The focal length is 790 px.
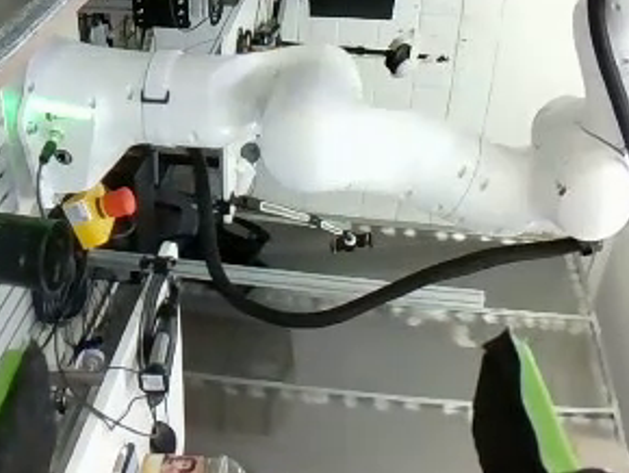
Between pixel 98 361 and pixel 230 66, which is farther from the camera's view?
pixel 98 361

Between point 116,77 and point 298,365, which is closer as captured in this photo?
point 116,77

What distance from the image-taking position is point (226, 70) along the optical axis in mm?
873

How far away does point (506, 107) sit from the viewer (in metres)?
3.679

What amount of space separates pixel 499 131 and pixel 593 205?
308.0 cm

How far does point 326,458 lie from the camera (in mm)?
3014

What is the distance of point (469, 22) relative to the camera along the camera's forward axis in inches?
136.16

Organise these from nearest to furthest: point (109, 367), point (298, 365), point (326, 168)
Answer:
point (326, 168), point (109, 367), point (298, 365)

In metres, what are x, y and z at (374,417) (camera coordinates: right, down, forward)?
(0.255, 0.750, 3.195)

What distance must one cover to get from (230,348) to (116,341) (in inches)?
99.11

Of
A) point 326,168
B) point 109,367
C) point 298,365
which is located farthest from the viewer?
point 298,365

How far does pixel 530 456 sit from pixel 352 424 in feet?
10.317

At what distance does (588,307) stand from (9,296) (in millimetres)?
3396

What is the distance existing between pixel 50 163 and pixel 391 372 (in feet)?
8.801

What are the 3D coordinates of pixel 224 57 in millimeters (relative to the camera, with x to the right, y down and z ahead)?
(-103, -208, 891)

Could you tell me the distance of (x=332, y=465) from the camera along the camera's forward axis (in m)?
2.991

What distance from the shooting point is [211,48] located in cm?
193.2

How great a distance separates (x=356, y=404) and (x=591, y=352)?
3.757ft

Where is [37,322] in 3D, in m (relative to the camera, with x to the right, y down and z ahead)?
(-0.368, 0.121, 1.008)

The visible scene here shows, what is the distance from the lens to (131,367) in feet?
3.669

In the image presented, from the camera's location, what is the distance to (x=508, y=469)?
0.395 feet

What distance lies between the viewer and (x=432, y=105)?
370.5 cm
